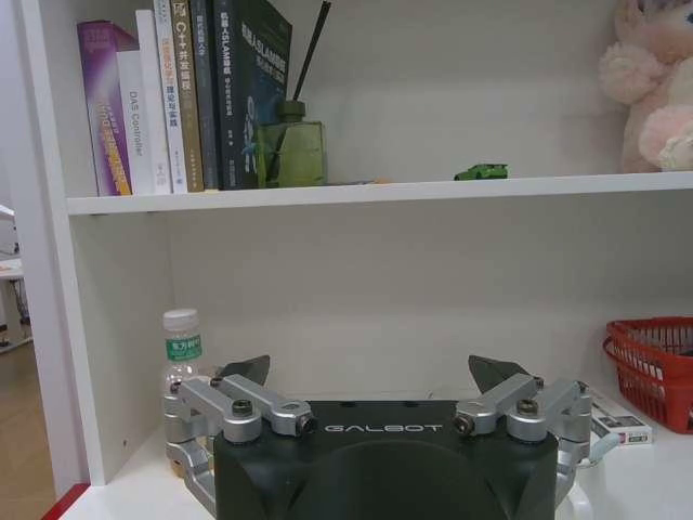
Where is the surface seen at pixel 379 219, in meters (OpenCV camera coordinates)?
(0.051, -0.077, 0.700)

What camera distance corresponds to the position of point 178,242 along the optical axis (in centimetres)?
71.4

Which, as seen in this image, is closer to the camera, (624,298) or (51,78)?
(51,78)

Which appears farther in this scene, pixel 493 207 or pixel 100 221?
pixel 493 207

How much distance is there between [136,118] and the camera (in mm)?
507

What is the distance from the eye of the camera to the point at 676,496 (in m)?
0.460

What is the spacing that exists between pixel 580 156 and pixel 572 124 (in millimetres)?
53

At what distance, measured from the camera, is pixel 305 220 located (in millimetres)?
703

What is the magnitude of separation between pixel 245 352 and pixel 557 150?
24.19 inches

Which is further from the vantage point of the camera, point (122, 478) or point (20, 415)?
point (20, 415)

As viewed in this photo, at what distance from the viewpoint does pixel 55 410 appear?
0.768 meters

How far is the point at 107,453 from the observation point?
52.3 centimetres

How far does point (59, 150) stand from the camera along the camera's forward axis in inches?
18.09

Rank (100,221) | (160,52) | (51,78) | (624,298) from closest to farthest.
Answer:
(51,78) < (160,52) < (100,221) < (624,298)

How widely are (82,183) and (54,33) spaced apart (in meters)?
0.160

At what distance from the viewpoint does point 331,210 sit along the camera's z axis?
699 mm

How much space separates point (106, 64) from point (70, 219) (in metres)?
0.190

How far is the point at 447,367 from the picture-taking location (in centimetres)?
73.4

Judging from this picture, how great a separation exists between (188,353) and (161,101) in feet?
0.994

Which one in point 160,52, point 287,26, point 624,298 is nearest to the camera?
point 160,52

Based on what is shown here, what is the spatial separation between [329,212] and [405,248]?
13.8 centimetres

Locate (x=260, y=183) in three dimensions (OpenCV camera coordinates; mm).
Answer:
(-118, -111, 573)

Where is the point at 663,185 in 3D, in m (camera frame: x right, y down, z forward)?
(0.334, -0.086, 0.450)
